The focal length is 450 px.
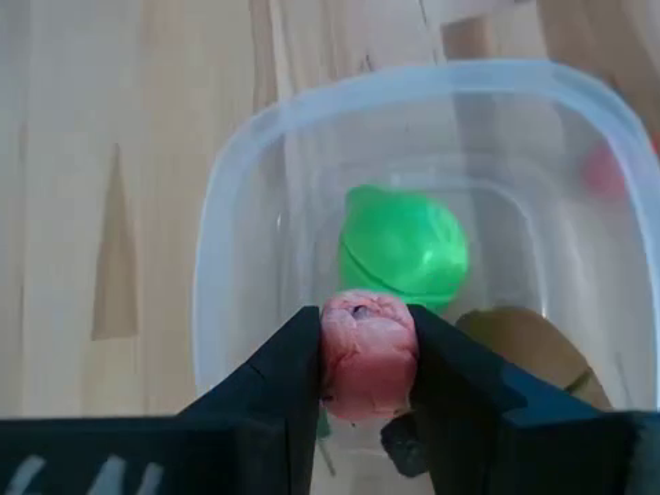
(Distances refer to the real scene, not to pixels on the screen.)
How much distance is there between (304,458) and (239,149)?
0.627 feet

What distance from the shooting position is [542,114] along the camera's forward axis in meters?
0.200

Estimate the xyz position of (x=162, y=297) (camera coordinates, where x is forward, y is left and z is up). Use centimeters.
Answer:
(23.8, 9.0, -2.7)

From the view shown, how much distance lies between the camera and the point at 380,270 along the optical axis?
16.4 centimetres

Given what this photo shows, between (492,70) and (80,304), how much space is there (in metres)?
0.251

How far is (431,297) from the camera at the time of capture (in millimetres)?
164

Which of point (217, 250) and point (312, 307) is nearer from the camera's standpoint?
point (312, 307)

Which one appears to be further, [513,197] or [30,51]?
[30,51]

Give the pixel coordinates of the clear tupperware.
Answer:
[512,227]

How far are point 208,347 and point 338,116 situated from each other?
0.135 m

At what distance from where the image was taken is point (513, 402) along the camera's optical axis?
0.061 m

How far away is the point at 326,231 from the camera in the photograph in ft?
0.717

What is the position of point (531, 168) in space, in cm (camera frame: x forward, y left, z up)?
(19.8, -8.9, 3.5)

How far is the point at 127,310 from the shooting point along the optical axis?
243 mm

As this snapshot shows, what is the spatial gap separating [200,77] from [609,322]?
23.8 cm

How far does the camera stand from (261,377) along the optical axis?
0.069 meters

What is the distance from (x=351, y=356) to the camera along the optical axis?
86 millimetres

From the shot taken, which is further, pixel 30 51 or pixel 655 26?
pixel 30 51
